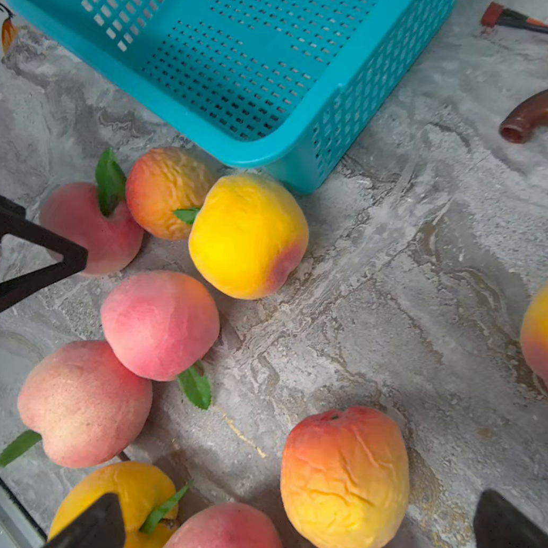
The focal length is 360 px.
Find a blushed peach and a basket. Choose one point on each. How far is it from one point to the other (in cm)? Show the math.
Blushed peach: at (160, 313), depth: about 22.5 cm
Basket: at (270, 76), depth: about 33.1 cm
Gap in the image plane: about 21.3 cm
Depth gap = 33.1 - 22.5 = 10.6 cm
Total distance = sqrt(gap in the image plane^2 + depth gap^2) = sqrt(21.3^2 + 10.6^2) = 23.8 cm
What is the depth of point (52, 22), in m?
0.273
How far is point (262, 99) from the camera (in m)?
0.328
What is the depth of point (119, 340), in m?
0.227
